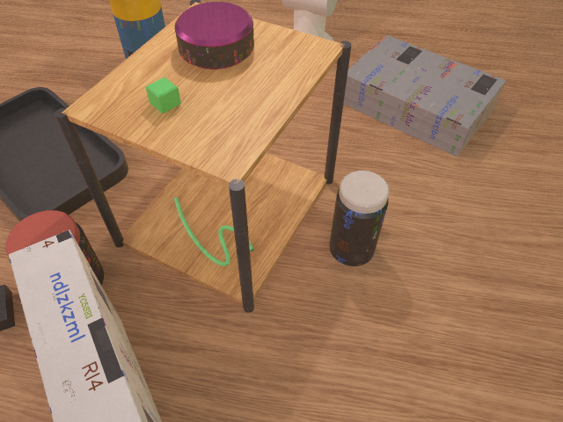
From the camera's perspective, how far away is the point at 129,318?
593 mm

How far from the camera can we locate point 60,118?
0.48 metres

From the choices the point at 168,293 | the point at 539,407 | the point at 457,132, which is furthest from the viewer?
the point at 457,132

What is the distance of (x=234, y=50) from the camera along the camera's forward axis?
0.51m

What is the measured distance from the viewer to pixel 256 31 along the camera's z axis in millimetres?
571

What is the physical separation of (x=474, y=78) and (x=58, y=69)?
74.0 cm

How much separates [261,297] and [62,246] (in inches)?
10.36

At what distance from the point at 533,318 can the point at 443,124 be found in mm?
304

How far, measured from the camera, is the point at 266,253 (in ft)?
2.11

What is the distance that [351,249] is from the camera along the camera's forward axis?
0.61 m

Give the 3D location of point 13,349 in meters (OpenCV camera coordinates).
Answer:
(-0.317, 0.164, 0.567)

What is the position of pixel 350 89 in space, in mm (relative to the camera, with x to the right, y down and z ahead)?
(114, -202, 812)

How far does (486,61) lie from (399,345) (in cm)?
60.6

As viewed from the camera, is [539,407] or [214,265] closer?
[539,407]

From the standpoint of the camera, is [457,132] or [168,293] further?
[457,132]

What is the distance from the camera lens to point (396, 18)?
3.326ft

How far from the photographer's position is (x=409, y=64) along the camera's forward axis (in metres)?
0.82

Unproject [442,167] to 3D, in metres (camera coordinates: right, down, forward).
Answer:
(0.245, -0.066, 0.754)

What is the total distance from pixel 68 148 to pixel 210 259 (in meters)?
0.33

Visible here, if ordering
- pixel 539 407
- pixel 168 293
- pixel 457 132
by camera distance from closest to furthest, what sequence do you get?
pixel 539 407
pixel 168 293
pixel 457 132

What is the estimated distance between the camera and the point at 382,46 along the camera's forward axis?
849 millimetres

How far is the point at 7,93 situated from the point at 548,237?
910 mm
